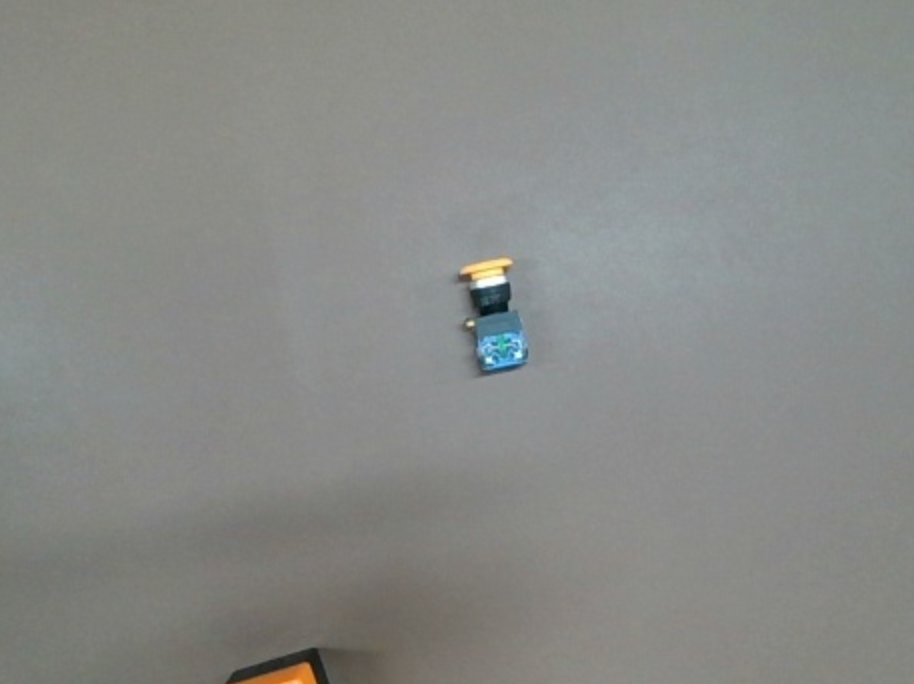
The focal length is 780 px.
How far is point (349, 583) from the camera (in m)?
0.601
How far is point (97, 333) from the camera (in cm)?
57.8
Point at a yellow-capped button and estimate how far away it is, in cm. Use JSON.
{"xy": [495, 321], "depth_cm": 55.0}
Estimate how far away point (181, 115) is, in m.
0.559
